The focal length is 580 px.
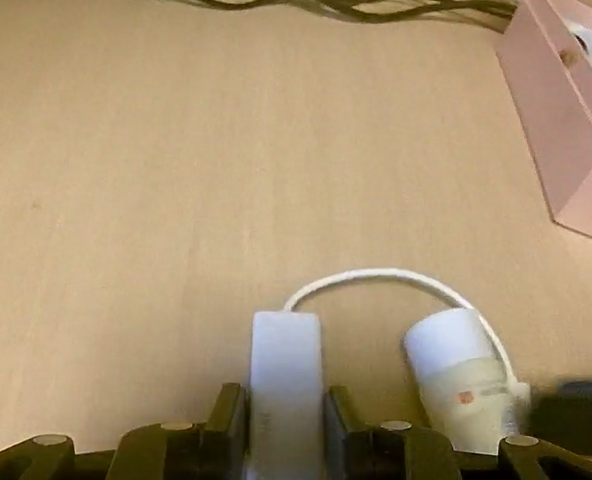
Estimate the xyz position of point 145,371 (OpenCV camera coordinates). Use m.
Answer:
(-0.047, 0.041, 0.173)

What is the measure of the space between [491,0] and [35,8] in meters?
0.334

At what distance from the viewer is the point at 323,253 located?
22.7cm

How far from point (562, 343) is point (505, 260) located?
0.157 feet

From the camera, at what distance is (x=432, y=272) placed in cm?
23.7

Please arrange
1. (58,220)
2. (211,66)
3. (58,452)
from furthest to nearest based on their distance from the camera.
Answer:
(211,66)
(58,220)
(58,452)

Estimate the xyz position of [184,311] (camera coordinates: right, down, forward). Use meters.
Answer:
(-0.037, 0.024, 0.192)

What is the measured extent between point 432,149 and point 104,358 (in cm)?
20.1

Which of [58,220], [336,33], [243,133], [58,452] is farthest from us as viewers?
[336,33]

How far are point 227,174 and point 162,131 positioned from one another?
0.120 feet

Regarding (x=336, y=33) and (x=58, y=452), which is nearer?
(x=58, y=452)

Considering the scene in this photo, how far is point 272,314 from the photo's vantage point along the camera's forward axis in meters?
0.170

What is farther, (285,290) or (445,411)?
(285,290)

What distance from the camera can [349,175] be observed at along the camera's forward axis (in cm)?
26.4

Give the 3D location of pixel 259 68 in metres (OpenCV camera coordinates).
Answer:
(-0.019, -0.093, 0.304)

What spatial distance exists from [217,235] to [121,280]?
1.67 inches

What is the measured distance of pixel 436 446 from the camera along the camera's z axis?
9.4 centimetres

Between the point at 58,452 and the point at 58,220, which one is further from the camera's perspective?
the point at 58,220

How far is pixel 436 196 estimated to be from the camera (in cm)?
27.3

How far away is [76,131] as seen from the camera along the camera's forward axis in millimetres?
235

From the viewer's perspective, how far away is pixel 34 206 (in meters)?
0.202

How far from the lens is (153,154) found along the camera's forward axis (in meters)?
0.237

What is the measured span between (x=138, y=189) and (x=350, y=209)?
8.9cm
